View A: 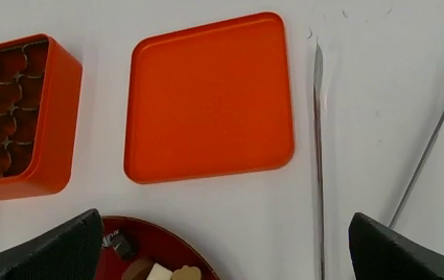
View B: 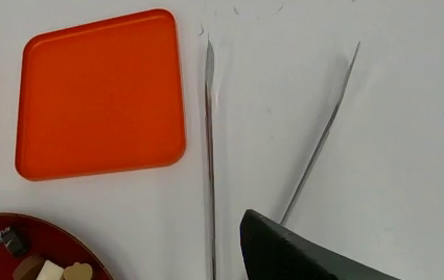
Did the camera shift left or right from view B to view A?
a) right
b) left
b
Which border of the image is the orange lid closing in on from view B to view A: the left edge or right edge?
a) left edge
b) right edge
b
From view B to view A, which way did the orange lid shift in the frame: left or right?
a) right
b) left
a
